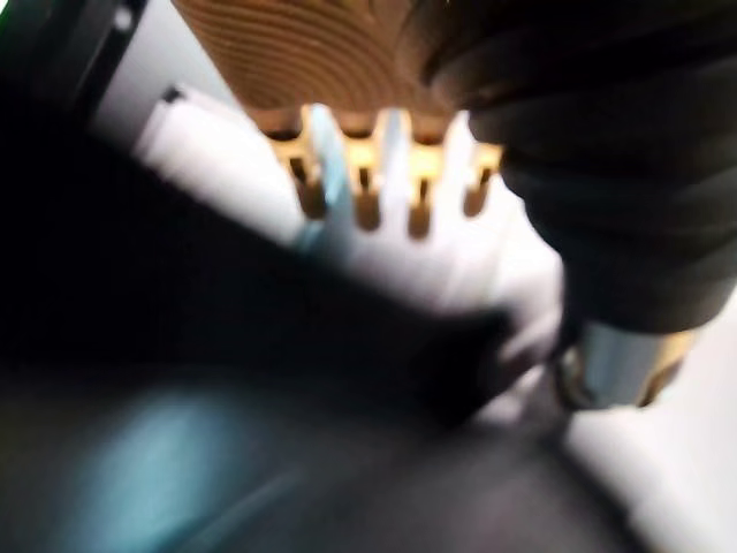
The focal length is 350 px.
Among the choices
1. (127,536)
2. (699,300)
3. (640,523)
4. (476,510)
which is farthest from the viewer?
(640,523)

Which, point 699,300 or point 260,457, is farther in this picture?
point 260,457

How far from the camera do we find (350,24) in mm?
66

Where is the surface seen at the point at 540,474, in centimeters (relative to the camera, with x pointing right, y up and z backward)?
(8.7, -10.0, -18.8)

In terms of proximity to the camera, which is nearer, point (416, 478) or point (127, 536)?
point (127, 536)

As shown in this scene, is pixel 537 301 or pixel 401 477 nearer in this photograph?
pixel 401 477

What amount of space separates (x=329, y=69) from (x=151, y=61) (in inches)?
6.65

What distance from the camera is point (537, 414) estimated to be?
21.2 centimetres

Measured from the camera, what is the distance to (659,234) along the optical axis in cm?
4.9

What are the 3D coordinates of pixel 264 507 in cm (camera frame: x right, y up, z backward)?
(-4.2, -8.0, -12.7)

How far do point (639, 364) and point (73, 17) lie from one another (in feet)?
1.000

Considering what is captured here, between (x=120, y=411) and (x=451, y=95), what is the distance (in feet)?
0.582

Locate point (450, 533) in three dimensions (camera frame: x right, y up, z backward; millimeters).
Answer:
(29, -99, -141)

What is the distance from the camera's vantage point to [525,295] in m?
0.226

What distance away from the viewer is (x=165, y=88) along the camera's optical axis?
188 mm

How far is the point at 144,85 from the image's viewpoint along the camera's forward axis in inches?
7.28

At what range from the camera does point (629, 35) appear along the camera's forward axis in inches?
1.57

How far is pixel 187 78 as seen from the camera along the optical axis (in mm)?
190

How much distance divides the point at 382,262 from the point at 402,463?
112 mm

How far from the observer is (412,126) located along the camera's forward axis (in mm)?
103

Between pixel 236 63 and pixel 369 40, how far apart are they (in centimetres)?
3.3

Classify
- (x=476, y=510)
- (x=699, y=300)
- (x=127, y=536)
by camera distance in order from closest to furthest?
(x=699, y=300) → (x=127, y=536) → (x=476, y=510)

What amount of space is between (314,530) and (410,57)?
142 millimetres
